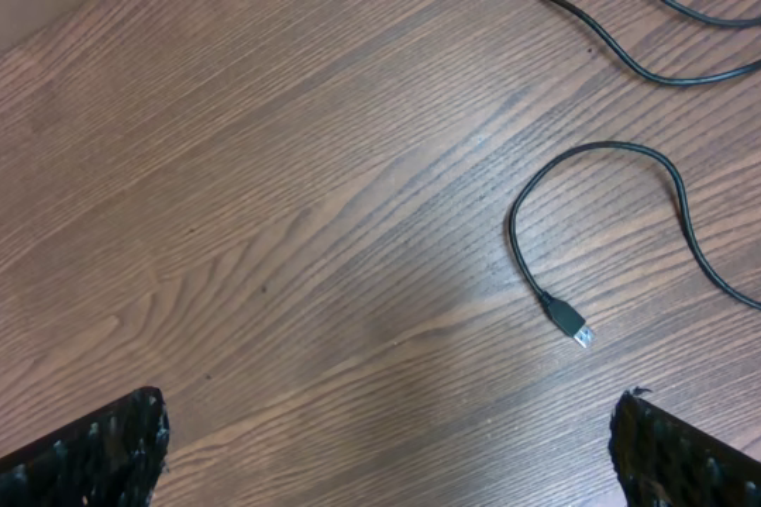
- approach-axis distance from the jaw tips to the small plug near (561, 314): 8.0 in
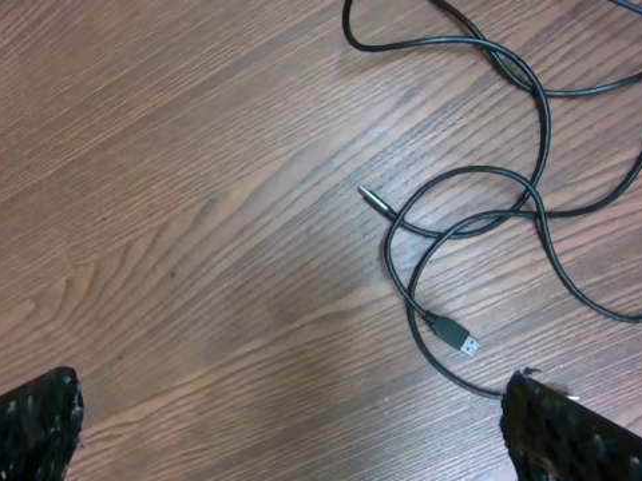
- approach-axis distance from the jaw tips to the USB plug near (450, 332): 7.4 in
